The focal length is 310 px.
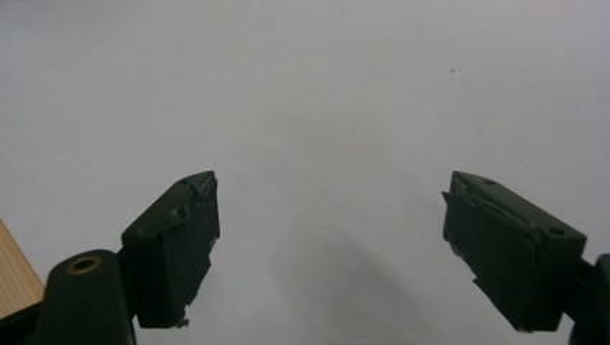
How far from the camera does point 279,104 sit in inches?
7.14

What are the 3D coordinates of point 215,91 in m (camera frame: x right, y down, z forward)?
(-0.053, -0.048, 0.185)

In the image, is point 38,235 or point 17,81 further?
point 17,81

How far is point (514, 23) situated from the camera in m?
0.245

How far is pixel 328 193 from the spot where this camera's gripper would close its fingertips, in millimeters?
39

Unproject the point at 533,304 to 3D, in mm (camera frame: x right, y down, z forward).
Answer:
(48, 27, 64)

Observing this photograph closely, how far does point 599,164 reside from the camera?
172 millimetres

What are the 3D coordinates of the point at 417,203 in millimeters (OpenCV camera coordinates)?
(55, 15, 151)

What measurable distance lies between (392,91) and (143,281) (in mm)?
172

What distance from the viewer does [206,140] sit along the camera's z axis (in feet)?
0.540

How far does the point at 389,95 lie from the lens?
0.625ft

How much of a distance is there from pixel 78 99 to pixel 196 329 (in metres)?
0.144

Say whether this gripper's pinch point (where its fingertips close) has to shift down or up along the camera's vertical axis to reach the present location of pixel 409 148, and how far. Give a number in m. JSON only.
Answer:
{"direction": "up", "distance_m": 0.019}

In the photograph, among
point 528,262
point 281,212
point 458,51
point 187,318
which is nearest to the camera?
point 528,262

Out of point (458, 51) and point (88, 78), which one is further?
point (458, 51)

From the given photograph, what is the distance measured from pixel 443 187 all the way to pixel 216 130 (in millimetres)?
122

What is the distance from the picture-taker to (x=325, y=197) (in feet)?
0.492

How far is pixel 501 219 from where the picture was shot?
0.071 metres

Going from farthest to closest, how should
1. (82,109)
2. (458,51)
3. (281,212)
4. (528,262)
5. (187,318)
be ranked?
(458,51) → (82,109) → (281,212) → (187,318) → (528,262)

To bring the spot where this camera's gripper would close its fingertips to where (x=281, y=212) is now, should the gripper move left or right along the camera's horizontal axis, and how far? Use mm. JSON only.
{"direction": "left", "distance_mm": 20}

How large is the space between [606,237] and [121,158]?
237mm

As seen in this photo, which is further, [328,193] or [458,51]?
[458,51]

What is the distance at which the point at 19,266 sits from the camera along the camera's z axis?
0.125 metres

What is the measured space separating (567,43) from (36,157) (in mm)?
352

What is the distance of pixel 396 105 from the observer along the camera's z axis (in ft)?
0.610

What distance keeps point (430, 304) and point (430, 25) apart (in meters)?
0.203

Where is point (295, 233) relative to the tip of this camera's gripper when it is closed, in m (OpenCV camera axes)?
(-0.013, 0.021, 0.027)
